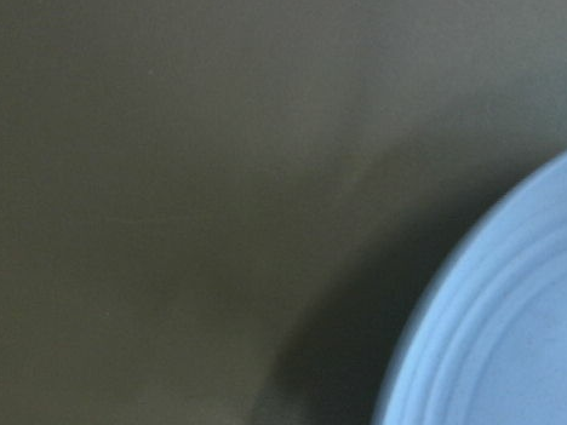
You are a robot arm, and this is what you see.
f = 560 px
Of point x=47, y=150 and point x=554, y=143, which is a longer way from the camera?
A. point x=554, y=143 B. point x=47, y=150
A.
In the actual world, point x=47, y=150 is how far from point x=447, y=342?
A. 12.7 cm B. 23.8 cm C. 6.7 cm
A.
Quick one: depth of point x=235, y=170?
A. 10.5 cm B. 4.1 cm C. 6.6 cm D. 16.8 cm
D.
